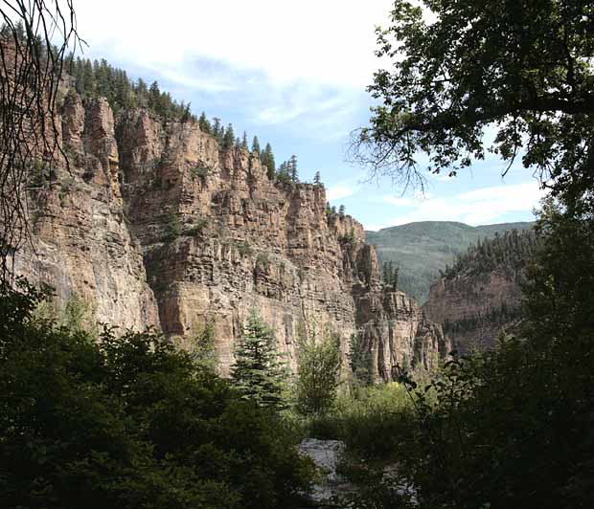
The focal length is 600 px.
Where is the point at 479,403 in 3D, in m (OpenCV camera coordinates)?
(2.47, 2.02, 8.19)

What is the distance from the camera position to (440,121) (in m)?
11.1

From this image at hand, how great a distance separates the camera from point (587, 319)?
772cm

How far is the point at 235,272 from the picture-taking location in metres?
76.6

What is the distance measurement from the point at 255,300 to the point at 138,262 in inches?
731

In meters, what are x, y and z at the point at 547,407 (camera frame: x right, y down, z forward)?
(2.82, 1.72, 6.81)

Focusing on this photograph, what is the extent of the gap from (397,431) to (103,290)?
41270 millimetres

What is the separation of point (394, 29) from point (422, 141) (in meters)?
2.57

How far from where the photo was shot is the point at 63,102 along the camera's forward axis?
7238 centimetres

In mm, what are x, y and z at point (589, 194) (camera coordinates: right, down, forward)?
(6003, -1228, 12406)

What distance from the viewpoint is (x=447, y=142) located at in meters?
11.9

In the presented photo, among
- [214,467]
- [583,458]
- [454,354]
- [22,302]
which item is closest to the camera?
[583,458]

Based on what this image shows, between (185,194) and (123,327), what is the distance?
27188 mm

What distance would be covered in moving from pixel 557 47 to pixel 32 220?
4634 cm

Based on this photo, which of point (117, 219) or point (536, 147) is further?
point (117, 219)

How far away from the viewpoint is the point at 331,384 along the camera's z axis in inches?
1698

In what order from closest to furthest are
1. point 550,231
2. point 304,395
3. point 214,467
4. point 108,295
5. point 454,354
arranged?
1. point 454,354
2. point 214,467
3. point 550,231
4. point 304,395
5. point 108,295

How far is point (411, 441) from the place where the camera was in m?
8.52

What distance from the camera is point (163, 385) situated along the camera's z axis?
10.3m

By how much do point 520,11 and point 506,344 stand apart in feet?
17.8

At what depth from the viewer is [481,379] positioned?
9844 millimetres

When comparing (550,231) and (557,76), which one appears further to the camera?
(550,231)

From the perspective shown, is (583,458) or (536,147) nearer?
(583,458)
